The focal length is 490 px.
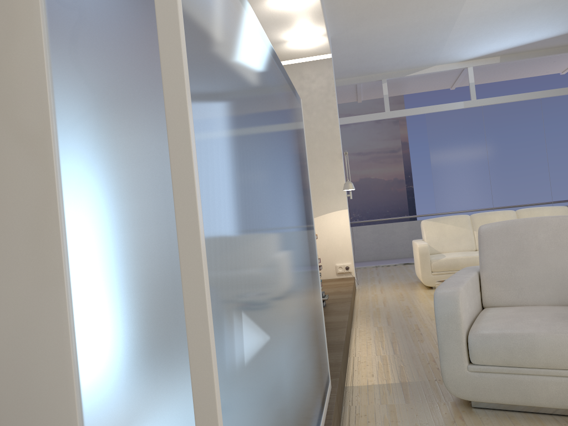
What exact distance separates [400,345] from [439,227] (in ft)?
10.9

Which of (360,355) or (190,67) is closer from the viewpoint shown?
(190,67)

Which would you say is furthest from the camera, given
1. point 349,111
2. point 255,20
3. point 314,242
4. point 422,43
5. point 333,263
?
point 349,111

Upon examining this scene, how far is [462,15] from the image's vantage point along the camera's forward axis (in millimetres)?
6765

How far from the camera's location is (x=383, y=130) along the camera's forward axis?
15.7 meters

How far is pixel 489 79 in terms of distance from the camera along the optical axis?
10070 millimetres

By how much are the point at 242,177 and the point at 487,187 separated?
8723mm

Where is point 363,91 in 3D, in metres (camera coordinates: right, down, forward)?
(1.61, -2.47, 10.01)

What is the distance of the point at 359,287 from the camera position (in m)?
6.76

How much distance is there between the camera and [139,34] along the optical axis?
0.75 meters

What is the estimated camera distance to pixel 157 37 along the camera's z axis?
0.74 meters

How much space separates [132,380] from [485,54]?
30.4ft

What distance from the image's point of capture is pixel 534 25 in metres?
7.43

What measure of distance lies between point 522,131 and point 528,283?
7016 millimetres

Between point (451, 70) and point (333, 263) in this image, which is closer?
point (333, 263)

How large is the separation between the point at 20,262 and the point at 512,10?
756 cm

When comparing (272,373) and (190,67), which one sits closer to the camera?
(190,67)

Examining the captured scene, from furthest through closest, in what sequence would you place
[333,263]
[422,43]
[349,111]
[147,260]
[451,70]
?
[349,111]
[451,70]
[422,43]
[333,263]
[147,260]

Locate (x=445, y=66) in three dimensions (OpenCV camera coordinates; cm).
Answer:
(295, -267, 899)

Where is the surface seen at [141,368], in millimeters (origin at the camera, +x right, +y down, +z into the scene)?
(-216, 235, 745)

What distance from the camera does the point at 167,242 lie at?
74 cm

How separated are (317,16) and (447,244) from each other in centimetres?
330

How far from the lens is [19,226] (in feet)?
2.53
